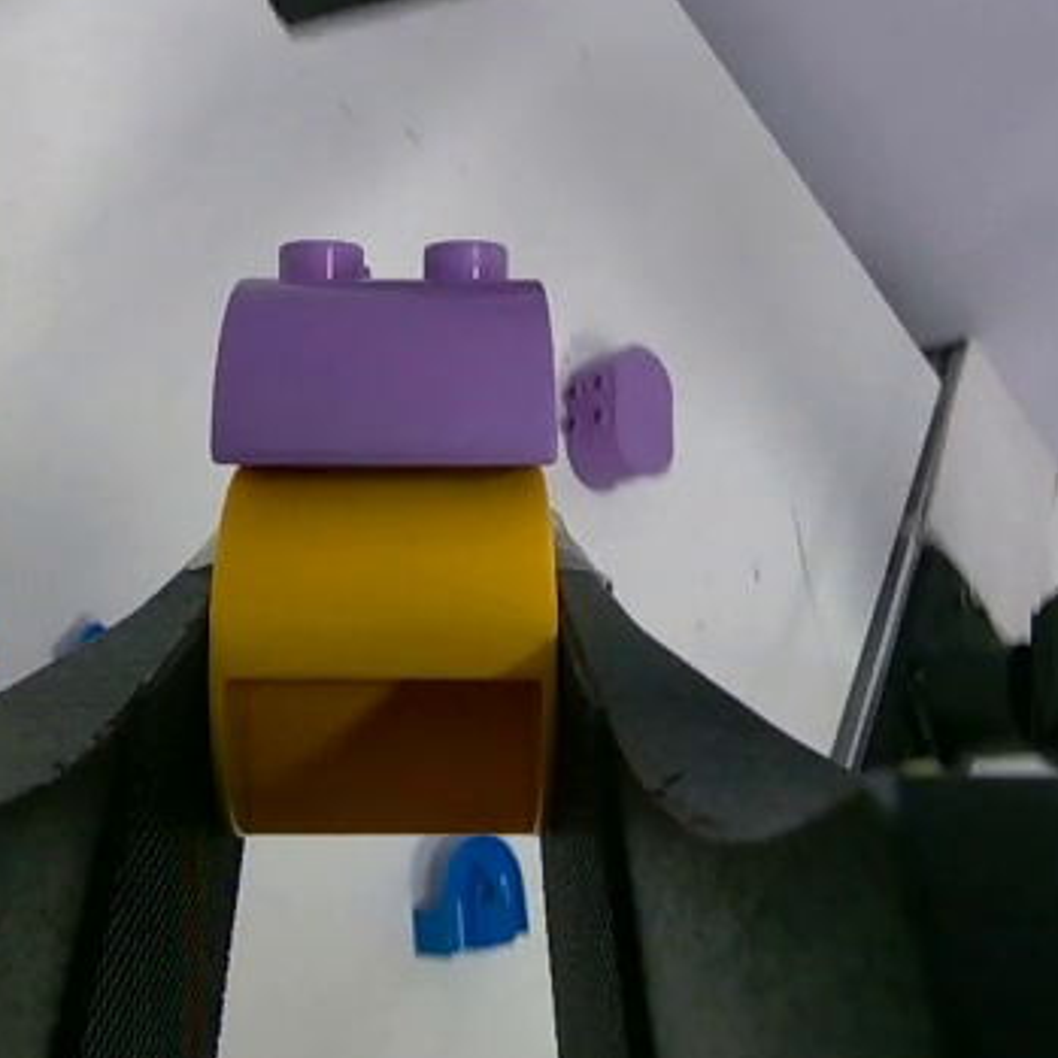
Q: To place the orange lego at x=383, y=644 at the purple arch at x=619, y=416, would a person move it down or up in the picture?
A: Up
Q: In the image, to move the orange lego at x=383, y=644 to the blue arch at x=477, y=892, is the direction down or up?
A: Down
Q: Which way must the purple arch at x=619, y=416 move to reach the orange lego at x=383, y=644, left or right?
A: Left
Q: Direction check: does moving the purple studded lego at x=383, y=371 to the purple arch at x=619, y=416 mean going left or right in the image?
A: Right
Q: Does the blue arch at x=477, y=892 need to move down or up in the image so that it reaches the purple studded lego at x=383, y=371?
A: Up
